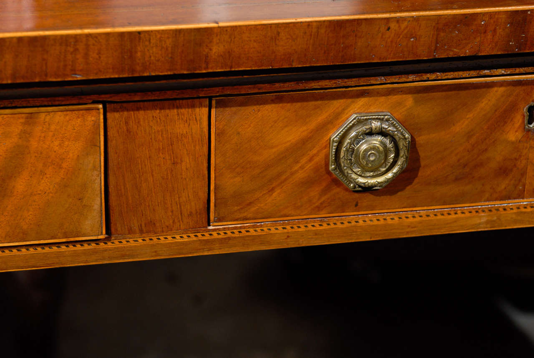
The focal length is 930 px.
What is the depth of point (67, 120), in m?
0.567
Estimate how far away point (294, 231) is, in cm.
62.9
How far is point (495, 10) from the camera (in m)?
0.587
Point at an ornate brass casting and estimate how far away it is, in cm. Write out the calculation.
Location: (369, 150)
Opposite edges: (336, 175), (401, 126)
Size in pixels = √((401 - 336)² + (175 - 126)²) = 81 px
True size ≈ 5.3 cm
Distance = focal length × true size / size in pixels = 930 × 5.3 / 81 = 60.9 cm
